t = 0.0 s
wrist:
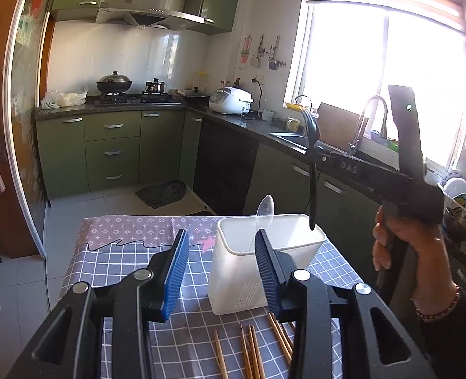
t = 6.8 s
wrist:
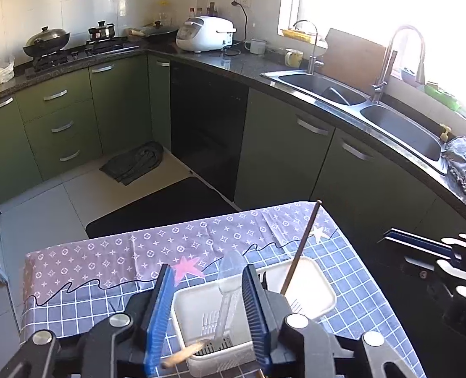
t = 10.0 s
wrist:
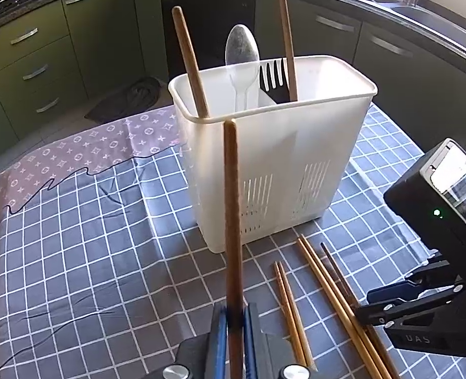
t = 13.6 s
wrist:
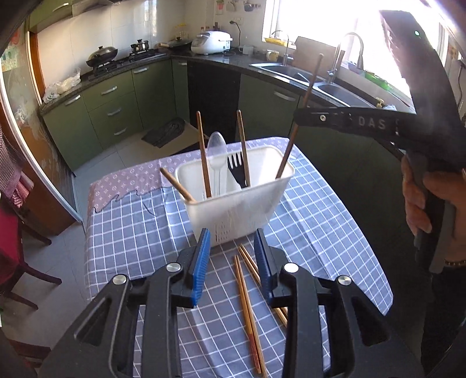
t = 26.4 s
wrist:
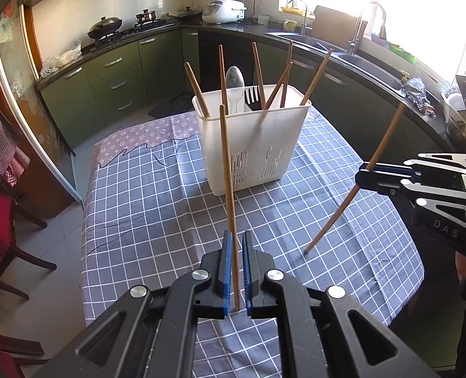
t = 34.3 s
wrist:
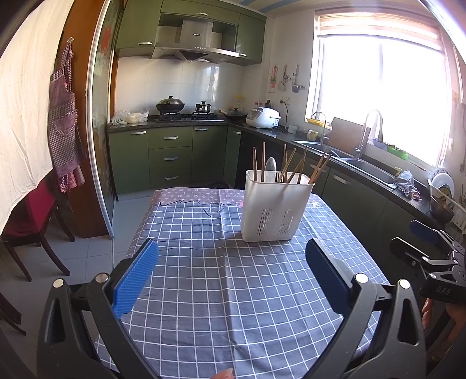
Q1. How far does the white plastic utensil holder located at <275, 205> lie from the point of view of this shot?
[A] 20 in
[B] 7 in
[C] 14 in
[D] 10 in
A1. C

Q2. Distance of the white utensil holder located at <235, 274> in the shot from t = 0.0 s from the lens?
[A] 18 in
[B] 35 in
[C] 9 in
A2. C

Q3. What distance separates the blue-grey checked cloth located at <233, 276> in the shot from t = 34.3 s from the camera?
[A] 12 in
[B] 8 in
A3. A

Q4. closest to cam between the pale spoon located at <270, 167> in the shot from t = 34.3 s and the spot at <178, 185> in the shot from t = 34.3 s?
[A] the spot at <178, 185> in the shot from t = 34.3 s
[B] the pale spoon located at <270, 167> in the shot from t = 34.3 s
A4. B

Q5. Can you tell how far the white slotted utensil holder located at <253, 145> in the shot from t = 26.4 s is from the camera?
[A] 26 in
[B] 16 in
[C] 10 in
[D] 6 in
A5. C

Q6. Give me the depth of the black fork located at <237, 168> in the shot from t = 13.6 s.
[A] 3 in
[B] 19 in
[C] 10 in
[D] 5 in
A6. C

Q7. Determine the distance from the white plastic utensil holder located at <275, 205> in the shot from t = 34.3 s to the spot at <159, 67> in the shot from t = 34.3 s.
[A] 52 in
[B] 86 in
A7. B

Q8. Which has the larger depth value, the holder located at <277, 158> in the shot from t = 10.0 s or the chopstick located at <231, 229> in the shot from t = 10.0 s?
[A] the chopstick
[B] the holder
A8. B

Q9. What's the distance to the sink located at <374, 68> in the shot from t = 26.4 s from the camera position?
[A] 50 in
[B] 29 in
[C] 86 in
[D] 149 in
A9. B

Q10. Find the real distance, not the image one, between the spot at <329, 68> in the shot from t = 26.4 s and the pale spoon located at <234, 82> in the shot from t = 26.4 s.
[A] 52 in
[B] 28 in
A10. B

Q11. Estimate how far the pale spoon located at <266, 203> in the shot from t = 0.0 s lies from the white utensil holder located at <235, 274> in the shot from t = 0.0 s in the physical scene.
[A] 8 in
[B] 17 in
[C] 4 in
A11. C

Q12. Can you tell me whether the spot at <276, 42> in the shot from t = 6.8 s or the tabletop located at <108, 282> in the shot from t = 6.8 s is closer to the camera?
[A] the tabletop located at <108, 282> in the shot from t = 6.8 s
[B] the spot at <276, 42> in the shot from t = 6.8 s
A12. A

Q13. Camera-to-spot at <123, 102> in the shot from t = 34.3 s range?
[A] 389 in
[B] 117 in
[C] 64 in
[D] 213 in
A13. C

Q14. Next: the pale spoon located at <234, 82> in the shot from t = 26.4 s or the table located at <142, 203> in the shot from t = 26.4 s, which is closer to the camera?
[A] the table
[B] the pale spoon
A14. B

